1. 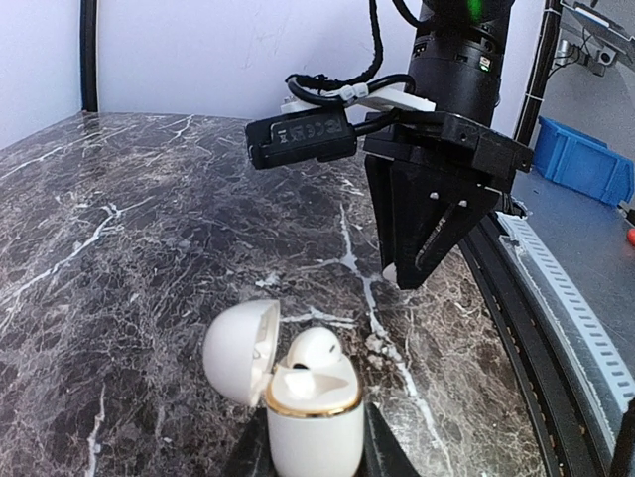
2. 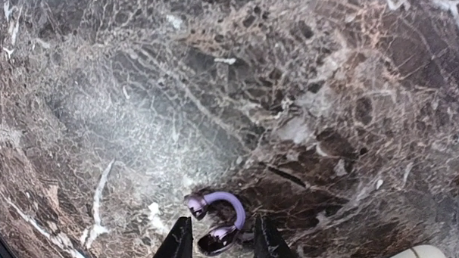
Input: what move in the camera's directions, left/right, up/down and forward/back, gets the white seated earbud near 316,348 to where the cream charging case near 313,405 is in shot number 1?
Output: 1 mm left, 6 mm down and 18 mm back
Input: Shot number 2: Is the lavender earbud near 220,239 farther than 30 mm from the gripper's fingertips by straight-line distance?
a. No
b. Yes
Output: a.
